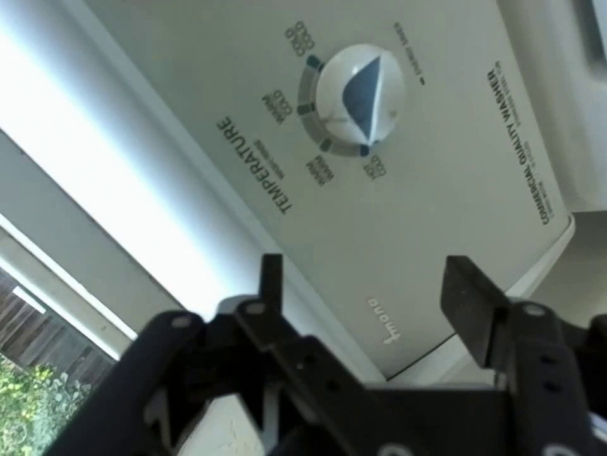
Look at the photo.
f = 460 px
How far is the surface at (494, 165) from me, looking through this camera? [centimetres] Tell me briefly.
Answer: That's 24.1 cm.
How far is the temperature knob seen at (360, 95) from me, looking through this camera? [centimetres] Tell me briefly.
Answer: That's 18.8 cm.
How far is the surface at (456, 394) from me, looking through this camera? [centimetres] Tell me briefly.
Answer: That's 9.6 cm.
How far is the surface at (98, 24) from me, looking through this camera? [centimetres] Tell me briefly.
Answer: That's 14.5 cm.
